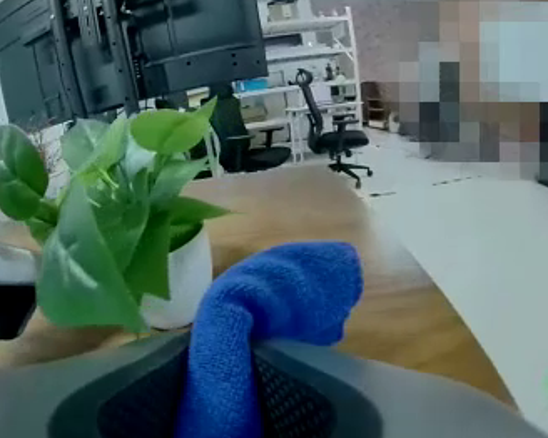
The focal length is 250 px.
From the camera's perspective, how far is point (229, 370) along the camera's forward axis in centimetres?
8.4

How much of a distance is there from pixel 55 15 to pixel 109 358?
107.7 cm

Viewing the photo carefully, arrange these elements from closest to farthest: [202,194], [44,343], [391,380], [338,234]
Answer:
1. [391,380]
2. [44,343]
3. [338,234]
4. [202,194]

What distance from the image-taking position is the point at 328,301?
11.3cm

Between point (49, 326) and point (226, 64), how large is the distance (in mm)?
824

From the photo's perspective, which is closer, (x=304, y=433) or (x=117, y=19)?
(x=304, y=433)

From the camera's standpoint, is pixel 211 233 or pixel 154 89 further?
pixel 154 89

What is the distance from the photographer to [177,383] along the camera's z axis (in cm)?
8.3

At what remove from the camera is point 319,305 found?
0.111 m

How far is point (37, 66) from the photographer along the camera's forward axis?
24.88 inches

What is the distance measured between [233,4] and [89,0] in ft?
1.595

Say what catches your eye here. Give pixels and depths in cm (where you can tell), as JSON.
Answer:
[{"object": "pot", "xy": [182, 278]}, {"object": "blue cloth", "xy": [258, 321], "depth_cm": 9.9}]

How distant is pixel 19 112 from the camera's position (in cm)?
70.5

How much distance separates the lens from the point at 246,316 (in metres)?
0.097

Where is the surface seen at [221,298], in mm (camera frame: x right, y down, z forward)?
(-21, 32, 98)

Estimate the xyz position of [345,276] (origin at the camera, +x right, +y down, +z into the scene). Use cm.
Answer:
(3.3, 2.7, 11.7)

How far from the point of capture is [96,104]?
0.715 m

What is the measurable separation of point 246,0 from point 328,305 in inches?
37.34
